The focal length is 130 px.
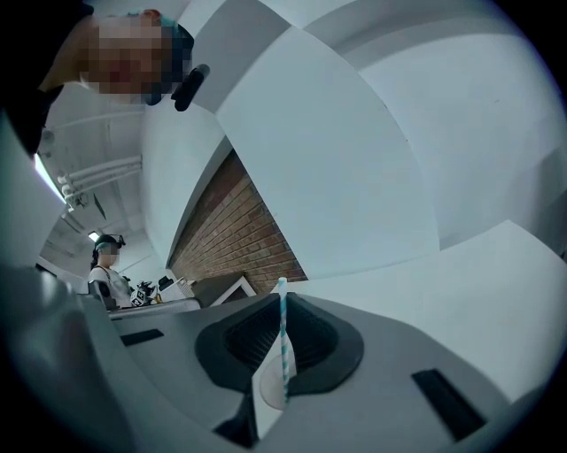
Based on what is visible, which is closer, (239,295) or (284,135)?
(284,135)

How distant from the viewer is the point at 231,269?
109.3cm

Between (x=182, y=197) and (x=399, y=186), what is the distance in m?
1.16

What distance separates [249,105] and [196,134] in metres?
0.44

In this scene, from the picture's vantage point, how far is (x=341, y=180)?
0.943ft

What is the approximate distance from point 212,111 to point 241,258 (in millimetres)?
896

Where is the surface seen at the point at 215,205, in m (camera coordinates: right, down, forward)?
(-0.492, -0.133, 0.881)

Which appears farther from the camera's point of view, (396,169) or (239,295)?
(239,295)

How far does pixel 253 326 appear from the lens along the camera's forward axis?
2.75 inches

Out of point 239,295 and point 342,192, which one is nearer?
point 342,192

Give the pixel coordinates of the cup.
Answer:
(267, 390)

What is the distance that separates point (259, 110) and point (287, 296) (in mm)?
445

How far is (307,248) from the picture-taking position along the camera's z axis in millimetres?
406

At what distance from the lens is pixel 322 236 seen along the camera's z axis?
367mm

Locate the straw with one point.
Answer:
[283, 337]

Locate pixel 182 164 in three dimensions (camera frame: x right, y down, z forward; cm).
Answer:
(-65.2, -38.5, 68.9)

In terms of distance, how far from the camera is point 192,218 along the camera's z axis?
1.14m

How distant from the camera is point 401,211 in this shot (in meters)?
0.24

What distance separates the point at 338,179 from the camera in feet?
0.95
